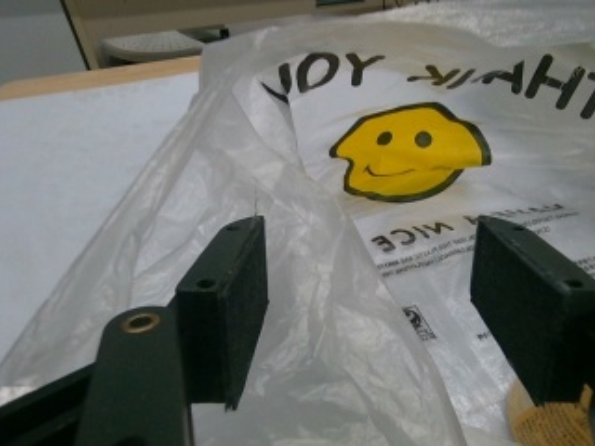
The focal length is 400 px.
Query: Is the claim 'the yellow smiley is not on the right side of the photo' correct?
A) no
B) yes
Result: A
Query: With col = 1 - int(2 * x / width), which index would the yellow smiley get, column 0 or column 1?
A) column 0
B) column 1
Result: A
